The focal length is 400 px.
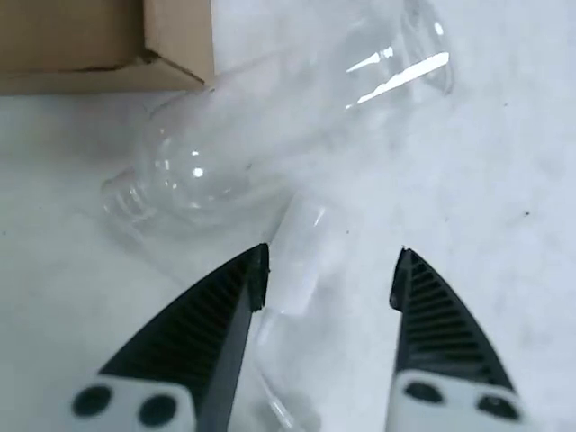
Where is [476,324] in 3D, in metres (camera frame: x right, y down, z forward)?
(0.043, 0.026, 0.097)

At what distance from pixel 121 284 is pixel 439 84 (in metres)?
0.15

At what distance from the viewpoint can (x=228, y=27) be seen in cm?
15.1

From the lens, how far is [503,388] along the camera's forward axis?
0.08 meters

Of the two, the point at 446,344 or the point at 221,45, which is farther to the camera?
the point at 221,45

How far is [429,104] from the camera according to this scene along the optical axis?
5.94 inches

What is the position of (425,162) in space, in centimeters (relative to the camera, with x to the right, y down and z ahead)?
(4.9, -2.0, 15.3)

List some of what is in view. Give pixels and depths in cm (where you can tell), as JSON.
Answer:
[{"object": "clear uncapped bottle", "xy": [271, 135]}, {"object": "small translucent cylinder", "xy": [297, 244], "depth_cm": 15.9}]

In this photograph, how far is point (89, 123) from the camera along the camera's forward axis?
0.16 m

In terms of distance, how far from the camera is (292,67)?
5.95 inches

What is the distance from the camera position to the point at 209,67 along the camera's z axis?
5.71 inches

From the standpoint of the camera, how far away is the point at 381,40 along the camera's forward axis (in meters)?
0.15

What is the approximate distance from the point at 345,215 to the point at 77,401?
0.11 meters

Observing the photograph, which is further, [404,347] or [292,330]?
[292,330]

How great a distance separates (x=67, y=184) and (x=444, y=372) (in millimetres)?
151

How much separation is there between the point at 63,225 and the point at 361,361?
0.433 ft

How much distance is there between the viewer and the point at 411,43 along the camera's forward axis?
0.15 meters
